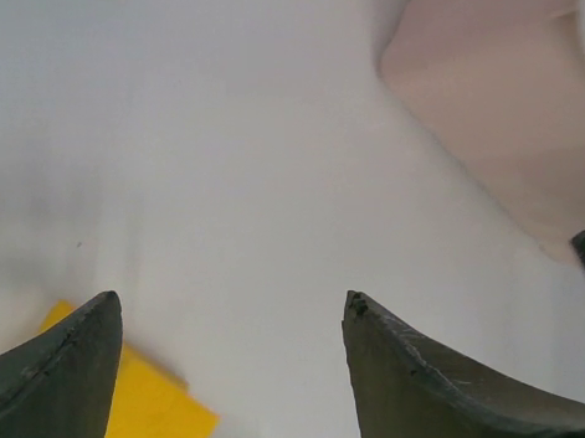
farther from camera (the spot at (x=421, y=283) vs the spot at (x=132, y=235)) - the spot at (x=421, y=283)
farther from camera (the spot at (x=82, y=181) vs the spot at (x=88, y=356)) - the spot at (x=82, y=181)
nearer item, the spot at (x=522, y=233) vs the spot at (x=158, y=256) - the spot at (x=158, y=256)
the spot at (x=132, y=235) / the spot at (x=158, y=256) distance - 0.017 meters
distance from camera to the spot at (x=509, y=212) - 0.407 meters
